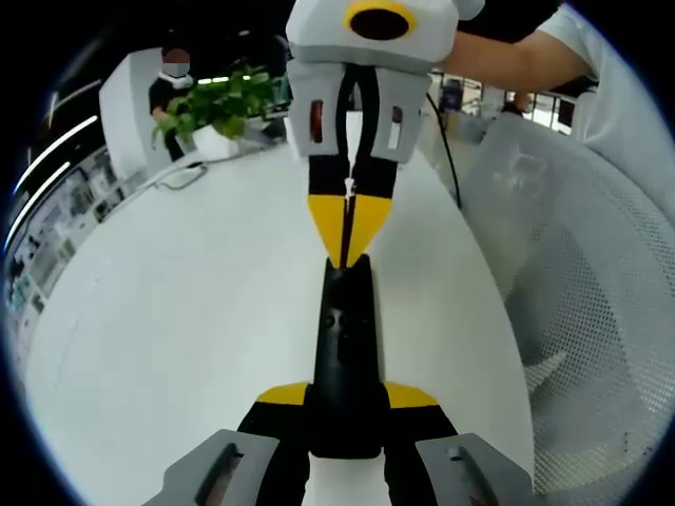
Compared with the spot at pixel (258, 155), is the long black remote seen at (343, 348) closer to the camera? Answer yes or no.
Yes.
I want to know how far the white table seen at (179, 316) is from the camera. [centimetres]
16.0
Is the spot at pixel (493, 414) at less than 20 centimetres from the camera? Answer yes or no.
Yes.
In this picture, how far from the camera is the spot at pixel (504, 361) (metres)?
0.122
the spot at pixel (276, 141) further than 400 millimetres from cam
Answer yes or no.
Yes.
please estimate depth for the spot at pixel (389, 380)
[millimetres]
125
